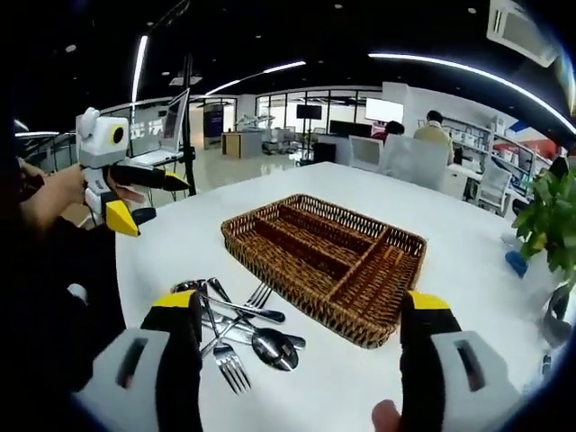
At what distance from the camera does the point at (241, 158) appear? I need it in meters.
About 4.649 m from the camera.
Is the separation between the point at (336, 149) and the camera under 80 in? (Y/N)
N
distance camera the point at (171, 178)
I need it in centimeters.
About 23.4 cm from the camera.
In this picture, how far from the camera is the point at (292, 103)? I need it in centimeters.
Somewhere near 534.3 cm.
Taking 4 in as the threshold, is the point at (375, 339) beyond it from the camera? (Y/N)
Y
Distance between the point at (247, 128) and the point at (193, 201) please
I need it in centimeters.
About 529.1 cm, straight-line.
